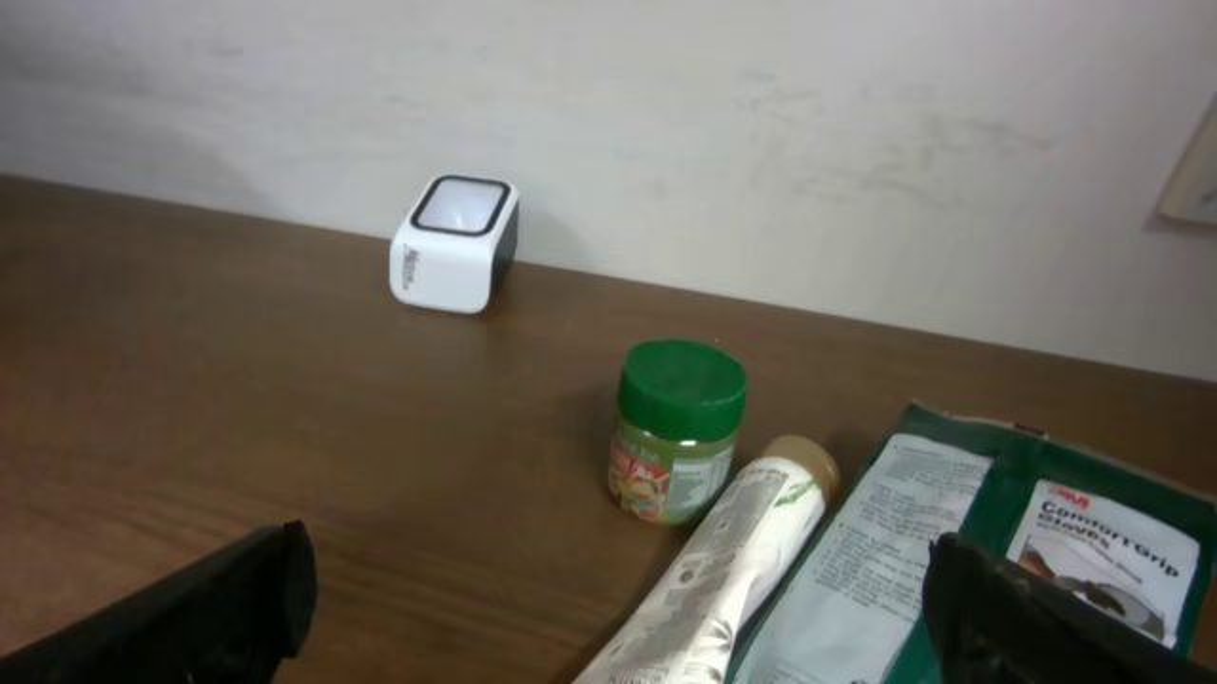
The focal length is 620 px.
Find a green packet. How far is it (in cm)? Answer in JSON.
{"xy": [1100, 529], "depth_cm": 26.9}
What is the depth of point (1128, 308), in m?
0.554
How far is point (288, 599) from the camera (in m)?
0.092
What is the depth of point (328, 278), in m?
0.573
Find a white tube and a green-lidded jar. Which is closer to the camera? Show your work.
White tube: at (670, 648), depth ~ 23.6 cm
Green-lidded jar: at (681, 390), depth ~ 30.7 cm
Comparison: 23.6 < 30.7
Closer to the camera: white tube
